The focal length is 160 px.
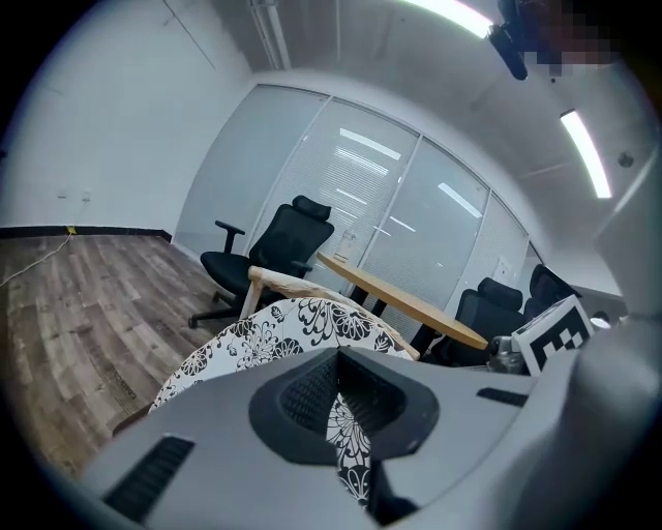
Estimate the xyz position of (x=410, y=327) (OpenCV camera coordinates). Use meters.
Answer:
(0.763, 0.612, 1.396)

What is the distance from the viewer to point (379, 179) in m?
1.291

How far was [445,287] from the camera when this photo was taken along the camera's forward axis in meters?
1.369

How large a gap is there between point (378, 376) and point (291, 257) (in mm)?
1108

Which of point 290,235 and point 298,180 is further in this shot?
point 298,180

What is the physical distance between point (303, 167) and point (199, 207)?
1.237 m

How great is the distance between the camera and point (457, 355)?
0.787m

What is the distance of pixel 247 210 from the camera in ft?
4.416

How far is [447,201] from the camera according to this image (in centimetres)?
128.5

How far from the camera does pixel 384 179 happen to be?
1.290 m

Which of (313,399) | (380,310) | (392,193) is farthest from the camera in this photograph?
(392,193)

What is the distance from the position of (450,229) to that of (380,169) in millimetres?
906

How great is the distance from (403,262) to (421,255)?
0.631 ft

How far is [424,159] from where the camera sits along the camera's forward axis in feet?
4.094

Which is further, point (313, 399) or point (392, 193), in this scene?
point (392, 193)

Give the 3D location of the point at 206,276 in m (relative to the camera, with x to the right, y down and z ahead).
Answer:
(-1.227, 0.104, 1.258)

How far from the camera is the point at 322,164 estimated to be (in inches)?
50.65
